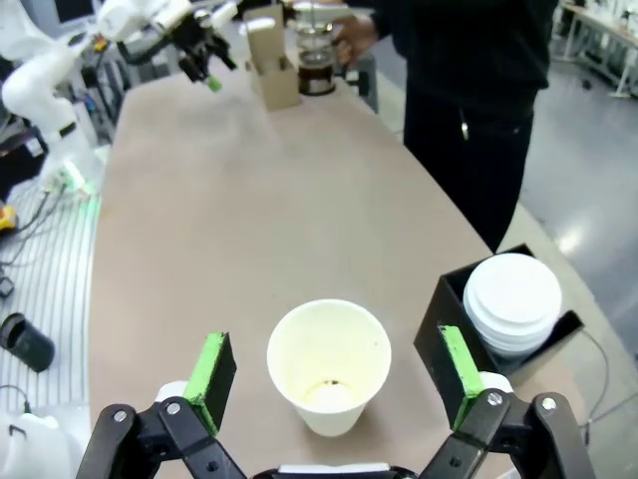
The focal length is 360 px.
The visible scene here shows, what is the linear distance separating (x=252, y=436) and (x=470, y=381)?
0.331 metres

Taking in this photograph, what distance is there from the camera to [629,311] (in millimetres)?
1338

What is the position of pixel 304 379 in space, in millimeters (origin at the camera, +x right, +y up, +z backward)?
(-14, -129, -340)

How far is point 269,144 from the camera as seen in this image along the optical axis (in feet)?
2.300

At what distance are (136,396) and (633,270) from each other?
7.542ft

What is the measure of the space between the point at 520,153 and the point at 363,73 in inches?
72.61

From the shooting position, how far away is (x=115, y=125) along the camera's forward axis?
212.0 centimetres

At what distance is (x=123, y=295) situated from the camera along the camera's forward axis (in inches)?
18.98

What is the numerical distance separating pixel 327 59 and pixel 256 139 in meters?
0.276

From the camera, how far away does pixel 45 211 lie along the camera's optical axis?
31.94 inches

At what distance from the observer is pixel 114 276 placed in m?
0.504

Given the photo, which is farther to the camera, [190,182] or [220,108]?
[220,108]

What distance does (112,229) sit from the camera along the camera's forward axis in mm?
571

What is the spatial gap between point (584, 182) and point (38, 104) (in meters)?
2.840

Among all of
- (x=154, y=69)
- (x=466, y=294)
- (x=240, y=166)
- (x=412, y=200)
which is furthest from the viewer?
(x=154, y=69)

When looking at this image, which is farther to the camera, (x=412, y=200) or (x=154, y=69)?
(x=154, y=69)

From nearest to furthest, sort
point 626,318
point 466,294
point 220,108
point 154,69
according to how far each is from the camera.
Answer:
point 466,294, point 220,108, point 626,318, point 154,69

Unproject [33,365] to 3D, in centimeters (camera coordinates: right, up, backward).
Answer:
(-54.2, -22.4, -50.9)

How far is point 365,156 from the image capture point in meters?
0.664

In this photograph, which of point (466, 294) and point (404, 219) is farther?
point (404, 219)

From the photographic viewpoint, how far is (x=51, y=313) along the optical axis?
0.619 meters

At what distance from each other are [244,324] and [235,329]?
1.3 centimetres

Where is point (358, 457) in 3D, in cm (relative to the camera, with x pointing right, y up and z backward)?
(4.2, -22.3, -34.1)
